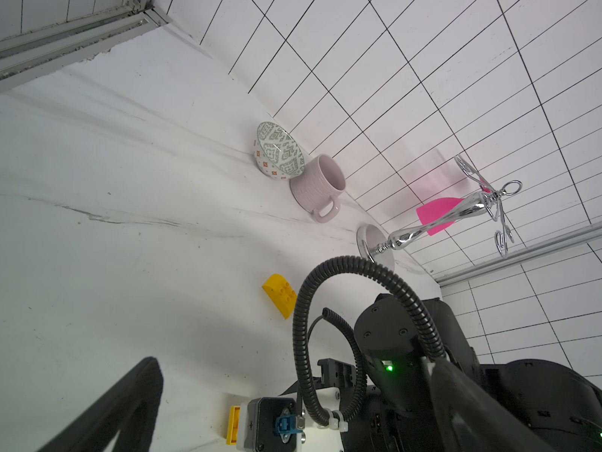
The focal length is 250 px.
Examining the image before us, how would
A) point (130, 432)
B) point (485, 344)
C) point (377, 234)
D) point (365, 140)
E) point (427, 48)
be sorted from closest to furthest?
point (130, 432) → point (427, 48) → point (365, 140) → point (377, 234) → point (485, 344)

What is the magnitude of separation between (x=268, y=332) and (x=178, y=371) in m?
0.131

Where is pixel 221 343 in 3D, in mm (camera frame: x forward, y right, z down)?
(319, -100, 140)

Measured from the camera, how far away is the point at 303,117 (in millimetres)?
642

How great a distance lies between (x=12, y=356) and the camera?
7.86 inches

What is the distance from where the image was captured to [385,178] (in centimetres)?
73.0

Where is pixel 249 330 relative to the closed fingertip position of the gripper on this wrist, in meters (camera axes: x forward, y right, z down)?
(0.258, -0.070, 0.086)

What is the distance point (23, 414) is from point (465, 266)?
1.082 meters

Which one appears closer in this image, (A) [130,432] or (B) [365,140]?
(A) [130,432]

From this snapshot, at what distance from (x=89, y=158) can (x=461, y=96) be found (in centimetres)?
69.7

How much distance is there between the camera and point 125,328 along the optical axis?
10.10 inches

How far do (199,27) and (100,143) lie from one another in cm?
37.8

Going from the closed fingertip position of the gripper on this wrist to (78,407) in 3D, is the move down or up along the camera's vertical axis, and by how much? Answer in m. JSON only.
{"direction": "down", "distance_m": 0.094}

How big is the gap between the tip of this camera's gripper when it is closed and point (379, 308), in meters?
0.134

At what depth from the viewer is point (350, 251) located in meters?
0.632

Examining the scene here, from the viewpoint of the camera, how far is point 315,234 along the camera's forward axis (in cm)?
55.6

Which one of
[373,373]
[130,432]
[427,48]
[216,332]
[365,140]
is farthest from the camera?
[365,140]

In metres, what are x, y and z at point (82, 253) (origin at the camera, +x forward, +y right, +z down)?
(0.257, -0.224, 0.026)

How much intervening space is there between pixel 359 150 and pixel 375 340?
1.876ft

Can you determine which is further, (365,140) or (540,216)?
(540,216)

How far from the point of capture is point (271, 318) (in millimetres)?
386

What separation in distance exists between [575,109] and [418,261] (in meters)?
0.549

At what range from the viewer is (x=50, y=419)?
0.655 ft

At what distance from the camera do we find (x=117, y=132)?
33.4 centimetres

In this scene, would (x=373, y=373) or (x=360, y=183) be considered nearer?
(x=373, y=373)

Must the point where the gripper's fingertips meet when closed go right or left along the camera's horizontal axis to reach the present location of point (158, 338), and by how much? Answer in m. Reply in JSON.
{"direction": "left", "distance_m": 0.154}

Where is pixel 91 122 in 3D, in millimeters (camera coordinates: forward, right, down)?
(316, -264, -121)
